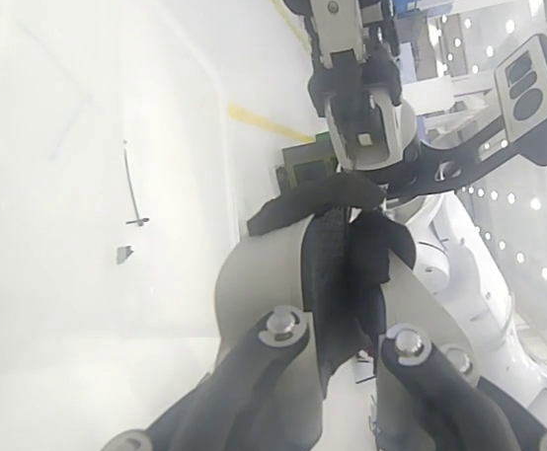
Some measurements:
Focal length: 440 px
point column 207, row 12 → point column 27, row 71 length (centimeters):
267
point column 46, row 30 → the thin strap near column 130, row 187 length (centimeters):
16
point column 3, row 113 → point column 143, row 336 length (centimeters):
23
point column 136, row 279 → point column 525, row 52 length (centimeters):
40
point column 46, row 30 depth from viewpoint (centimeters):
44
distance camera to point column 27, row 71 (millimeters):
408
